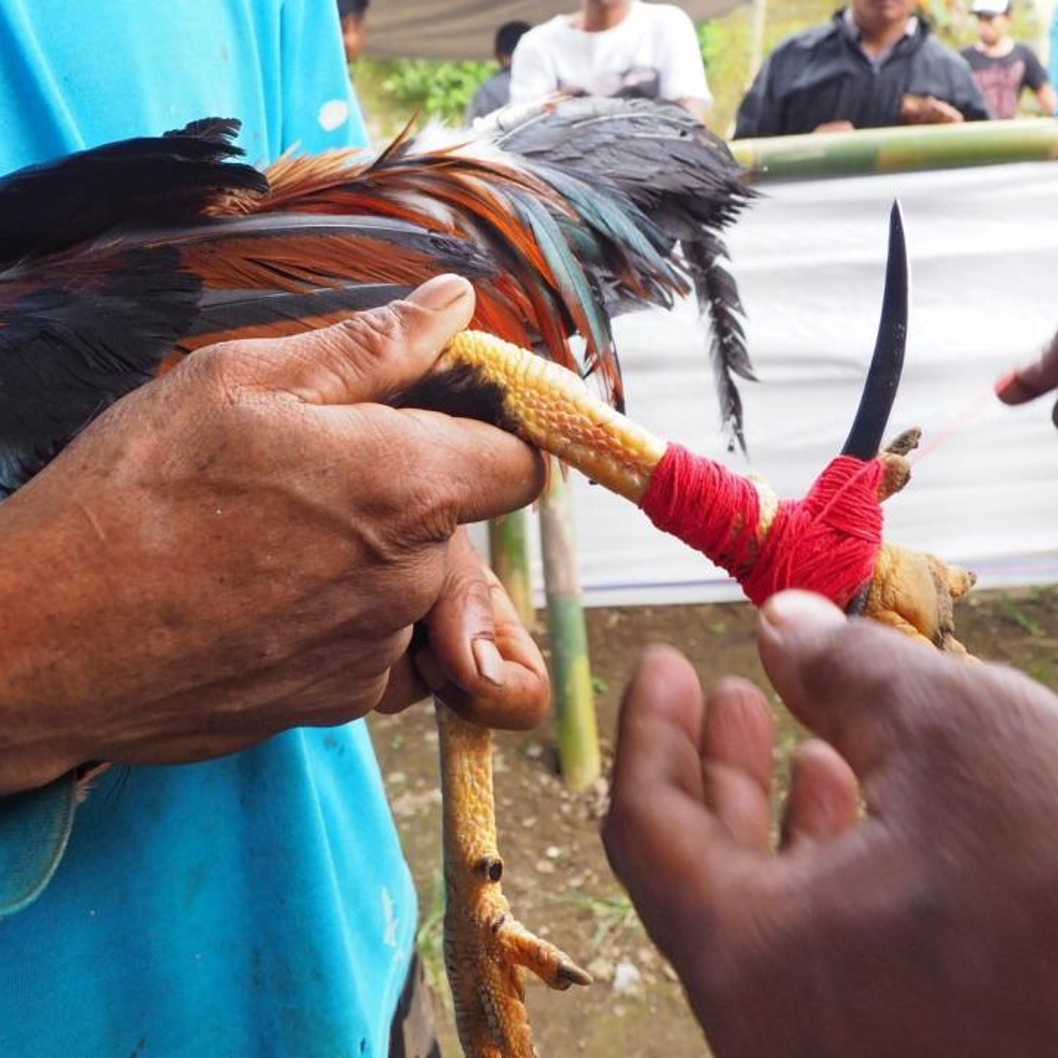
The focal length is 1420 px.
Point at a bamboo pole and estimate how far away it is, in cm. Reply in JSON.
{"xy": [569, 637], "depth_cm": 193.0}
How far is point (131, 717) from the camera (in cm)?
61.1
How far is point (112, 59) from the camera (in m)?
0.736
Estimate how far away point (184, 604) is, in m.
0.597
